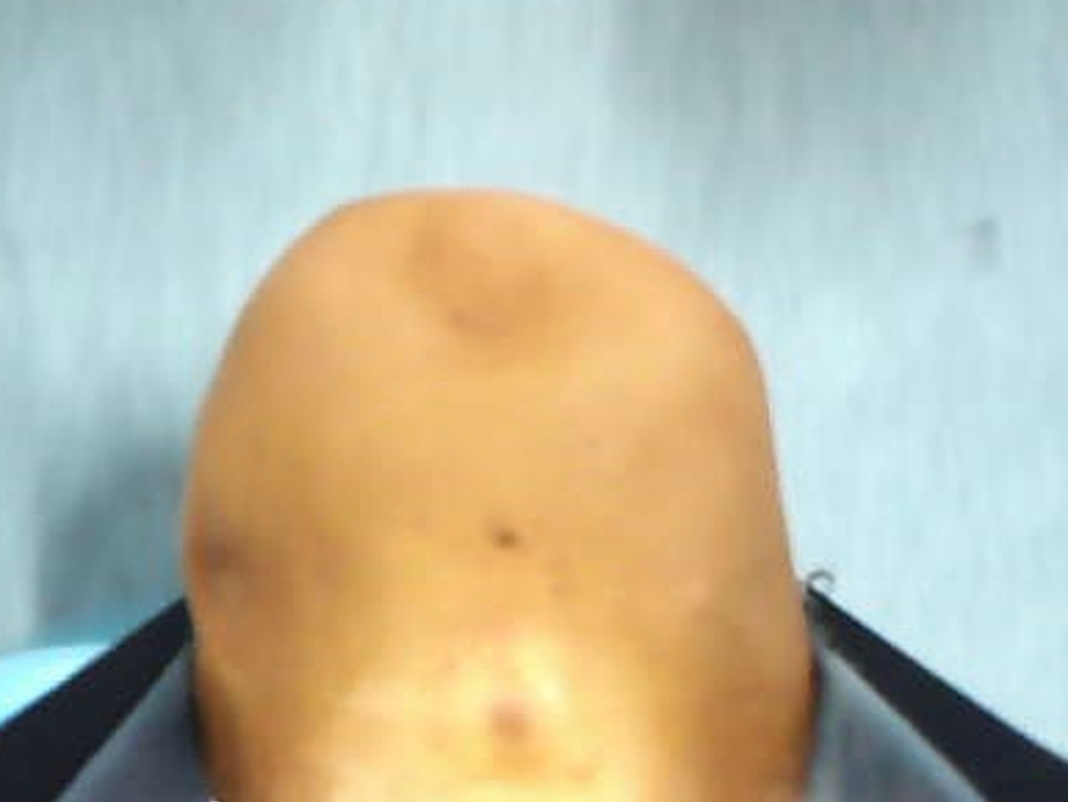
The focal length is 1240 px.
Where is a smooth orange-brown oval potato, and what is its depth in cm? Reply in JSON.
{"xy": [507, 656], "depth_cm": 8.9}
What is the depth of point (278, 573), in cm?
9.6
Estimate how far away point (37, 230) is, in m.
0.256
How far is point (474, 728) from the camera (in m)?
0.090
